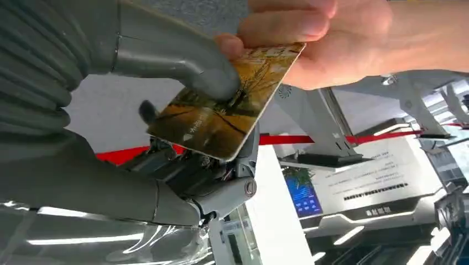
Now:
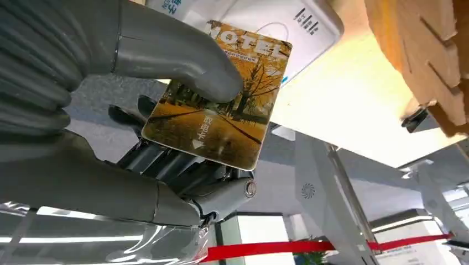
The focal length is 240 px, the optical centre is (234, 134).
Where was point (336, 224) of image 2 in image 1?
[313, 117]
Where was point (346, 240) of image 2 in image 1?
[322, 130]
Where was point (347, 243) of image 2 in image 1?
[323, 133]
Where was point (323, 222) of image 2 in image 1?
[301, 118]
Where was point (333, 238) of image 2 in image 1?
[310, 131]
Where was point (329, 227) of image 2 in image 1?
[307, 121]
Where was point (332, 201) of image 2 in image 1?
[308, 96]
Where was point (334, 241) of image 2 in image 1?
[311, 133]
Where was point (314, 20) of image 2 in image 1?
out of view
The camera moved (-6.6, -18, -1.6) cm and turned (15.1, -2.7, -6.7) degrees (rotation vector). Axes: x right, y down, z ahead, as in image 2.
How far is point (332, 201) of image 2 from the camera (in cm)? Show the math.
Same point in image 1: (308, 96)
Lens distortion: small
Without the rotation = (308, 96) rotated by (-15.1, 2.7, 6.7) degrees = (321, 169)
Parallax in y = 169 − 201 = -32 px
Pixels from centre = 169 − 134 = 35 px
Depth = (focal length × move down − pixels from centre × move ahead) / parallax = (240 × (-18) − 35 × (-1.6)) / (-32) = (-4320 − (-56)) / (-32) = -4264 / (-32) = 133.2 cm
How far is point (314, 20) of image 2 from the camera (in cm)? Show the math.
Same point in image 1: out of view, so can't triangulate
Depth ≈ 16.3 cm
